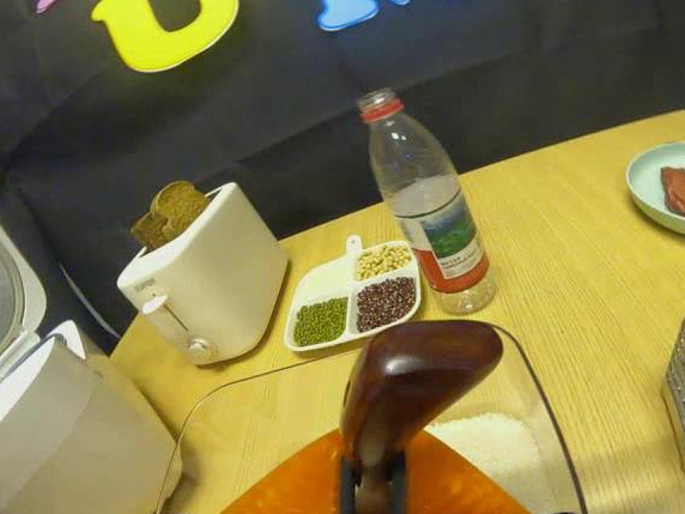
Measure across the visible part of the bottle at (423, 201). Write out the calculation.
True size ~ 5.6 cm
Endpoints: (394, 216), (459, 184)
Apparent size = sqrt((459 - 394)**2 + (216 - 184)**2) = 72 px
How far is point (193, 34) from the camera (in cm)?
56.1
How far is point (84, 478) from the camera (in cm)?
18.8
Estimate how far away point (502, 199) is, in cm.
50.0
